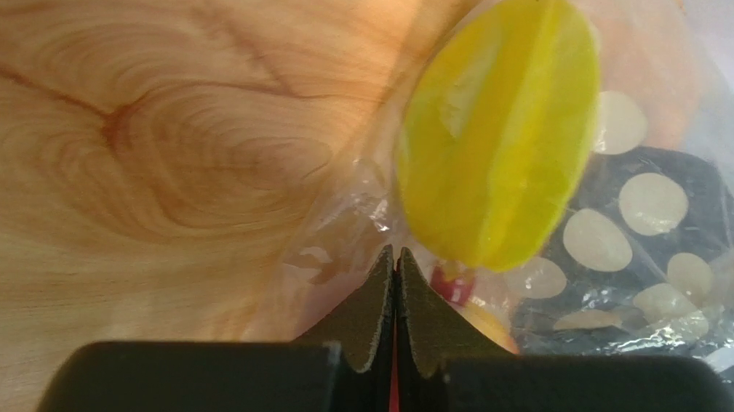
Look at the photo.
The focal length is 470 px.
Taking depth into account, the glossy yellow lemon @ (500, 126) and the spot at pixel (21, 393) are 132 millimetres apart.
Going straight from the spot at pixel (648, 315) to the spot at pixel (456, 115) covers 147 millimetres.
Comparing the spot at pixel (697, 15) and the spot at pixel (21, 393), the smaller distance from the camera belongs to the spot at pixel (21, 393).
